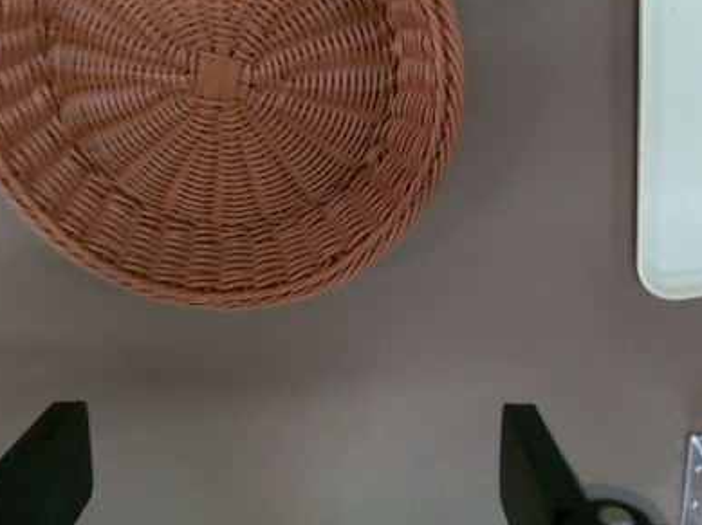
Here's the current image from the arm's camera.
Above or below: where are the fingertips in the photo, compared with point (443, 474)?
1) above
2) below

1

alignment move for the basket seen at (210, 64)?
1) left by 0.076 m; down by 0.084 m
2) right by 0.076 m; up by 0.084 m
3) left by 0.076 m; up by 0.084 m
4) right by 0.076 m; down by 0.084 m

3

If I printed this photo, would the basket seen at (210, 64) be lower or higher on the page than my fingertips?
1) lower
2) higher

2

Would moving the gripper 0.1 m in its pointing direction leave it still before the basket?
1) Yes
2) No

1

